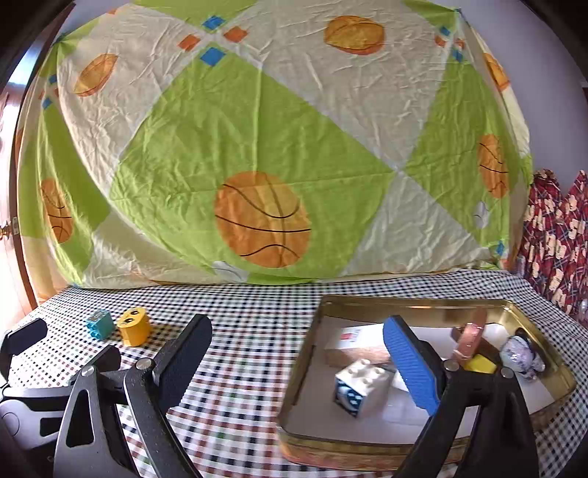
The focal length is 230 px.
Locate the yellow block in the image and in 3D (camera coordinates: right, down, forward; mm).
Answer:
(133, 327), at (-214, 97, 230)

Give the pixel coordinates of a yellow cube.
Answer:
[480,363]

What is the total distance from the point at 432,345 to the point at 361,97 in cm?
39.8

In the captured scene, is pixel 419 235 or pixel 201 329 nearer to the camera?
pixel 201 329

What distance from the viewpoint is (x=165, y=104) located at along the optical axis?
27.8 centimetres

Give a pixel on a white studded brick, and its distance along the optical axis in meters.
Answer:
[362, 385], 0.144 meters

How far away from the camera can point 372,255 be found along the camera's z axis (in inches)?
15.61

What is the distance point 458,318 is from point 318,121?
0.366 meters

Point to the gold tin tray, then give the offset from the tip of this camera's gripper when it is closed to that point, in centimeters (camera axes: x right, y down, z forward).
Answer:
(301, 361), offset (0.4, 6.4, 6.3)

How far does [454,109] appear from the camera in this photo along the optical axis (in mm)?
324

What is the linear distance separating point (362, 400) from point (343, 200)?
298mm

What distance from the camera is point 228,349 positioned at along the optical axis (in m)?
0.255

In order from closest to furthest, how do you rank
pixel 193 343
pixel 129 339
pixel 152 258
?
pixel 193 343, pixel 129 339, pixel 152 258

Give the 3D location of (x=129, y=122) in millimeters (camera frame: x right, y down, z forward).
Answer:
(-304, -237, 274)

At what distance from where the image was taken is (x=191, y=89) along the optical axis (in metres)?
0.278

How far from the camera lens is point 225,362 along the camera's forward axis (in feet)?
0.757

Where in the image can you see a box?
(352, 343)

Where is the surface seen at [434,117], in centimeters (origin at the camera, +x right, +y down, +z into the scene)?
(27.7, -27.1, 32.9)

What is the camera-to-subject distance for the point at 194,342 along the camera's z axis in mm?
90

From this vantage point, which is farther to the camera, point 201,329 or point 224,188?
point 224,188

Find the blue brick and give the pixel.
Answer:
(99,324)

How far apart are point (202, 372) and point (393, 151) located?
0.438 m

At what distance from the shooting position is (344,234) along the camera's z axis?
0.377 meters
